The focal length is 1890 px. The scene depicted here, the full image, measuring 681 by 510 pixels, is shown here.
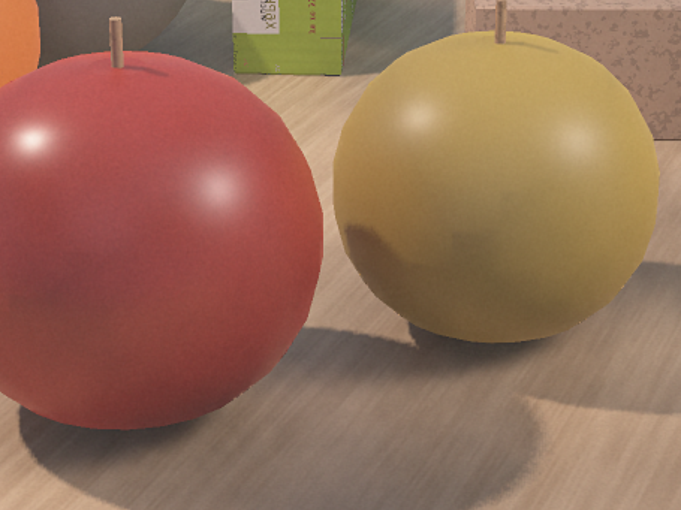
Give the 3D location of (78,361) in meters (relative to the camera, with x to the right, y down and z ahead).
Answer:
(-0.051, 0.021, 0.372)

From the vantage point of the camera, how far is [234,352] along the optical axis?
0.381m

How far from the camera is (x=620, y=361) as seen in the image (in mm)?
438

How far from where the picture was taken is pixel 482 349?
0.443m

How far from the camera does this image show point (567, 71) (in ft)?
1.377

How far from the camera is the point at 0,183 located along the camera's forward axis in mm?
371

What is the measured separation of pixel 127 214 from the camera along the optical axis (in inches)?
14.37

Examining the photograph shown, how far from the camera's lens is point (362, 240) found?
42.5cm

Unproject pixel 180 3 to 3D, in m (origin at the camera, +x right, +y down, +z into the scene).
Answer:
(-0.052, -0.082, 0.621)

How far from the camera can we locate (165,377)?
37.7 cm

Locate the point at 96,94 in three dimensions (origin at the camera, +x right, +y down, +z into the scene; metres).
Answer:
(-0.049, -0.032, 0.379)

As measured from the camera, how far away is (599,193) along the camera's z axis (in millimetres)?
410
